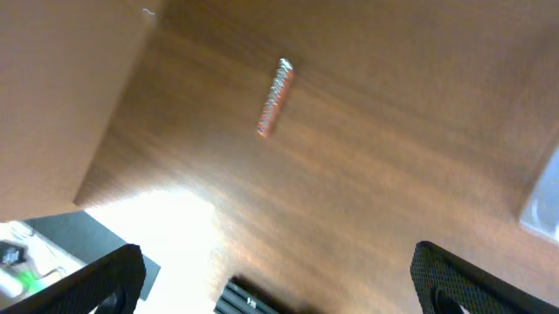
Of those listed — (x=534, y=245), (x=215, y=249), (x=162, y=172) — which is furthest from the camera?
(x=162, y=172)

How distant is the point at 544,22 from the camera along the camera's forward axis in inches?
14.64

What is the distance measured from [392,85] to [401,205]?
0.17 m

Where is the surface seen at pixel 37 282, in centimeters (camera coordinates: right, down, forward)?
(-138.9, 71.4, 160.9)

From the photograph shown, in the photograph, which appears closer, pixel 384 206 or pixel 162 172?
pixel 384 206

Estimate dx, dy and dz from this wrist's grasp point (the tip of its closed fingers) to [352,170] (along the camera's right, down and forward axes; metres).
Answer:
(0.108, -0.015, 0.327)

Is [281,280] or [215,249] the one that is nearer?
[281,280]

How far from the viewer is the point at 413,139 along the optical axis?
404mm

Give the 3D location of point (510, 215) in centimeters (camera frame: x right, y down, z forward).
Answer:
(30.4, 7.7, 37.0)

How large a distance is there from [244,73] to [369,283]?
1.248 feet

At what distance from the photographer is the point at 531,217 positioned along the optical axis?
0.36m

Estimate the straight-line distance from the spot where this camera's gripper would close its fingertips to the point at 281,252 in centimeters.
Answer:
36.6

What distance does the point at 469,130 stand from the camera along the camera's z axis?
0.39 meters

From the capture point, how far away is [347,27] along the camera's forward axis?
434mm

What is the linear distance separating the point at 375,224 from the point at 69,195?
1.828ft

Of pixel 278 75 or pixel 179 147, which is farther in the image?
pixel 179 147

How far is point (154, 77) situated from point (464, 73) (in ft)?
1.65

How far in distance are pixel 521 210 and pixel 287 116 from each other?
0.34m

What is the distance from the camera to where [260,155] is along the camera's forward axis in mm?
459

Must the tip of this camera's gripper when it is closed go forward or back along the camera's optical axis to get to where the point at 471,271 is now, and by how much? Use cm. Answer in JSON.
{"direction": "back", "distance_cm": 2.5}

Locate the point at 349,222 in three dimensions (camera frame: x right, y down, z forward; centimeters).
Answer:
(10.3, 9.7, 42.0)

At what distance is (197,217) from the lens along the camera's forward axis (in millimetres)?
481

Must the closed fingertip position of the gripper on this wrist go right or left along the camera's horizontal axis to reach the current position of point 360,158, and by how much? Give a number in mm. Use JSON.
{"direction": "right", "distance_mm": 119}

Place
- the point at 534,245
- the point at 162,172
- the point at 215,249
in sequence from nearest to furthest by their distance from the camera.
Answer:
the point at 534,245 < the point at 215,249 < the point at 162,172

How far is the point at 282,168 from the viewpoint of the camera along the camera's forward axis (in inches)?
17.66

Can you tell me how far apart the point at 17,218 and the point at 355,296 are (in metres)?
0.57

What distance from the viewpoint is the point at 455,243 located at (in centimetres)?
38.5
